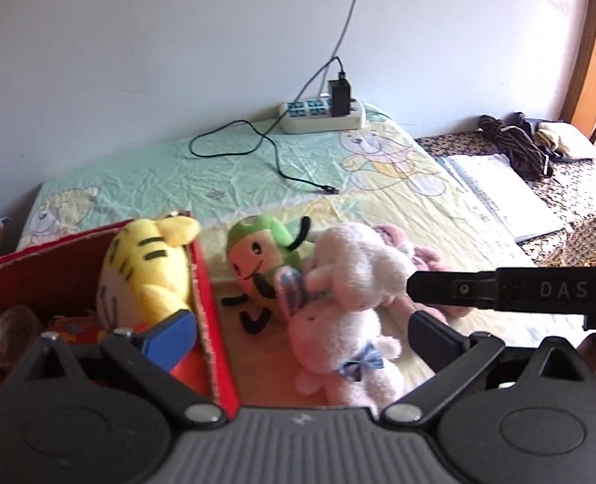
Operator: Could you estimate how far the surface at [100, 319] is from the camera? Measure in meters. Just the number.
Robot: 0.241
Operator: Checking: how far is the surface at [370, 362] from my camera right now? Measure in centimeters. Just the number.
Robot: 28.2
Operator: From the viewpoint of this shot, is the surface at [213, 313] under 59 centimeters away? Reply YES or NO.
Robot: YES.
